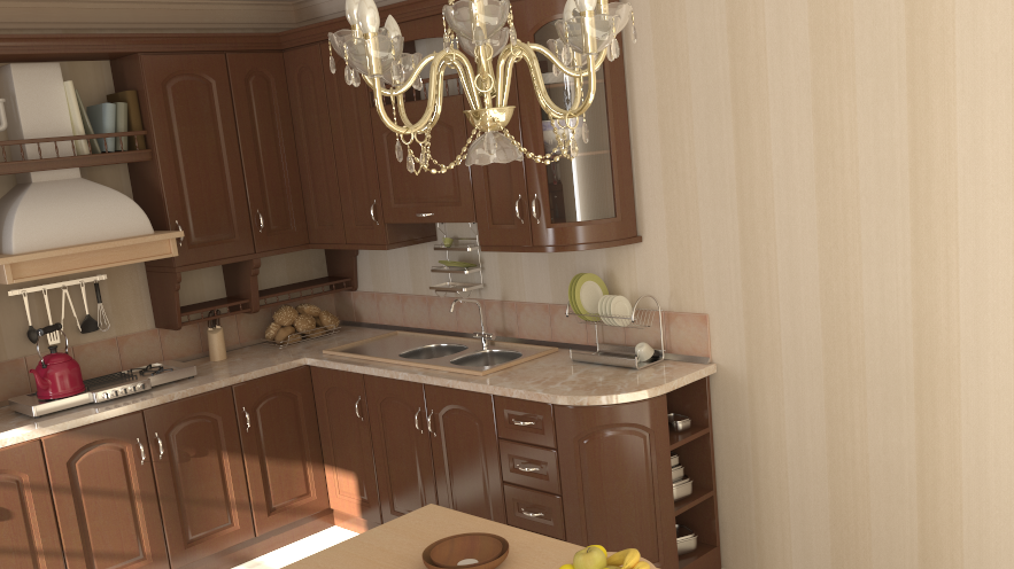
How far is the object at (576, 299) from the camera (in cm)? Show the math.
Opposite edges: (583, 273), (581, 317)
Physical size ~ 17.7 cm
Size in the image = sqrt((583 - 581)**2 + (317 - 273)**2) = 44 px
Focal length ~ 1020 px
Distance = focal length * physical size / size in the image = 1020 * 17.7 / 44 = 410.3 cm
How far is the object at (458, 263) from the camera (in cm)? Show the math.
Opposite edges: (438, 262), (475, 265)
Physical size ~ 16.9 cm
Size in the image = sqrt((475 - 438)**2 + (265 - 262)**2) = 37 px
Distance = focal length * physical size / size in the image = 1020 * 16.9 / 37 = 465.9 cm
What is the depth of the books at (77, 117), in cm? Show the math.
Opposite edges: (70, 80), (83, 154)
Physical size ~ 32.1 cm
Size in the image = sqrt((83 - 70)**2 + (154 - 80)**2) = 75 px
Distance = focal length * physical size / size in the image = 1020 * 32.1 / 75 = 436.6 cm
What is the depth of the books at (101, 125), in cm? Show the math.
Opposite edges: (104, 102), (104, 152)
Physical size ~ 21.4 cm
Size in the image = 152 - 102 = 50 px
Distance = focal length * physical size / size in the image = 1020 * 21.4 / 50 = 436.6 cm
